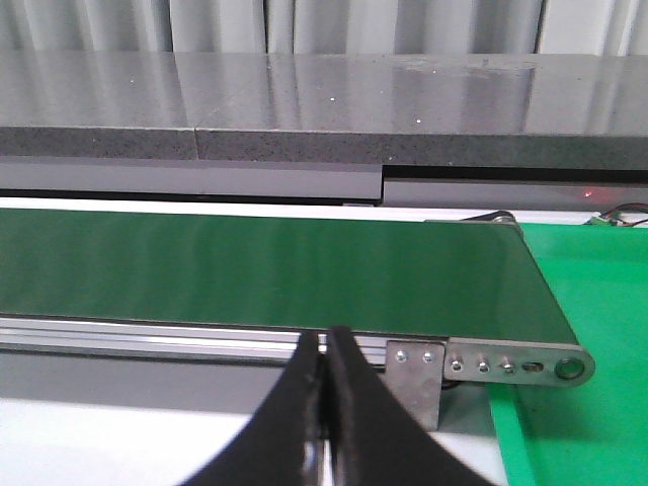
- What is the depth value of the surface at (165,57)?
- Approx. 1.059 m.
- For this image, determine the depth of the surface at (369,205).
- Approx. 0.617 m.
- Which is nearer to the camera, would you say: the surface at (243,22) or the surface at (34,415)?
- The surface at (34,415).
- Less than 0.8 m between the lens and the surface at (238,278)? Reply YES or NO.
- YES.
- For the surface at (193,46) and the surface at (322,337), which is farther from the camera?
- The surface at (193,46).
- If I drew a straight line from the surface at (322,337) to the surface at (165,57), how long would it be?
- Approx. 0.967 m.
